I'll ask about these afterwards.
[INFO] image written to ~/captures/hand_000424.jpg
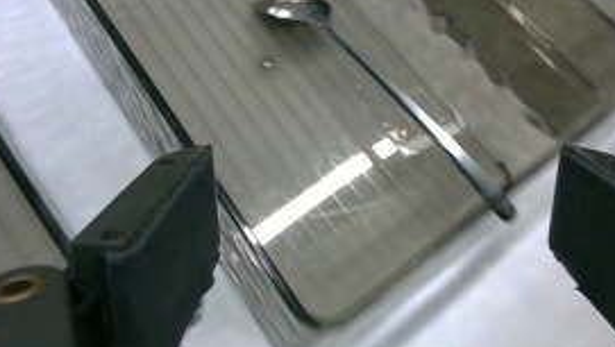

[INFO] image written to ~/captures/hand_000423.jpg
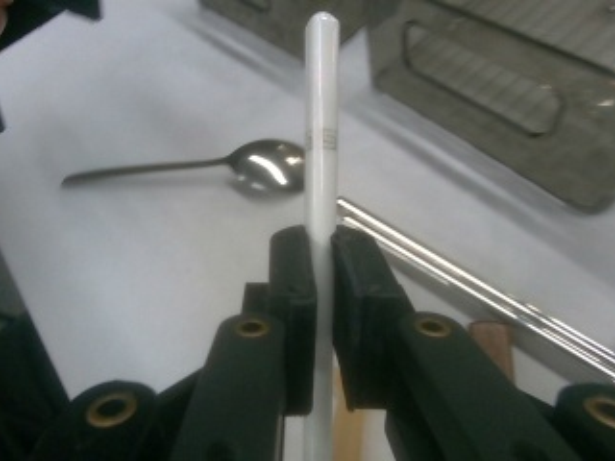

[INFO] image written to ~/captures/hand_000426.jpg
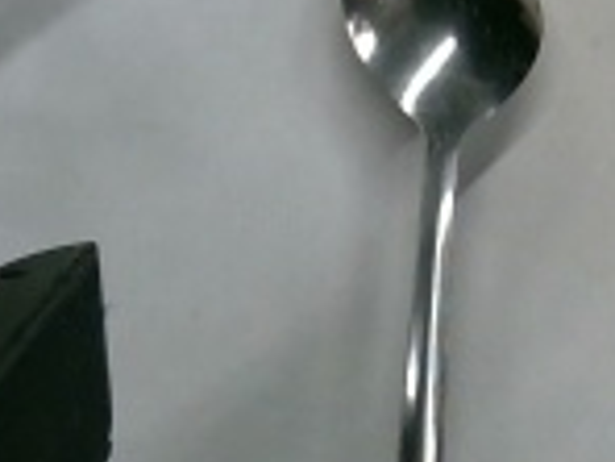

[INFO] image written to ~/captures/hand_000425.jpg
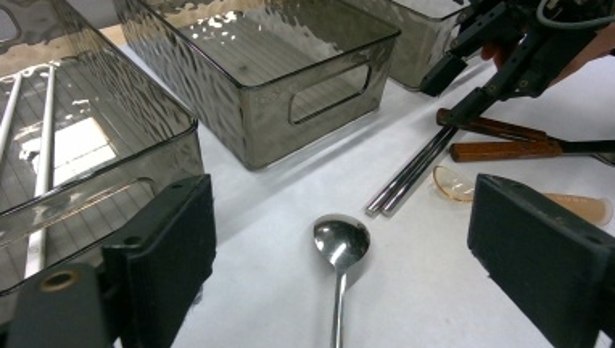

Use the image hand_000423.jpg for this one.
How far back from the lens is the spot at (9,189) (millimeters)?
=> approximately 291 millimetres
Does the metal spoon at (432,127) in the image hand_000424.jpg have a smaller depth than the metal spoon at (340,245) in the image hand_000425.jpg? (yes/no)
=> no
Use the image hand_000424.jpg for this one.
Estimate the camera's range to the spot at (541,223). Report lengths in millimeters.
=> approximately 248 millimetres
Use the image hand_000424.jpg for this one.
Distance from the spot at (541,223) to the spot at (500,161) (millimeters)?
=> approximately 37 millimetres
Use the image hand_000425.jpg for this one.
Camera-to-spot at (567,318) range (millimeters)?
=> approximately 65 millimetres
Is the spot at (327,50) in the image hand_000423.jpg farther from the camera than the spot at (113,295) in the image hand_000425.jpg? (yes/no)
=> yes
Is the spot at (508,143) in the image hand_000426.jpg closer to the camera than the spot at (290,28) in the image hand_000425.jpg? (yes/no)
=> yes
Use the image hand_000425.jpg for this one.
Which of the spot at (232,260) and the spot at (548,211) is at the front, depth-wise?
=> the spot at (548,211)
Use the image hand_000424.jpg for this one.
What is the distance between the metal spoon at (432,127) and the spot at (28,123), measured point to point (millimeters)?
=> approximately 195 millimetres
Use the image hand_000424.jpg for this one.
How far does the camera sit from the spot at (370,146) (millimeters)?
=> approximately 251 millimetres
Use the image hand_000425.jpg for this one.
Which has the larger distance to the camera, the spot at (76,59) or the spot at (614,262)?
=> the spot at (76,59)
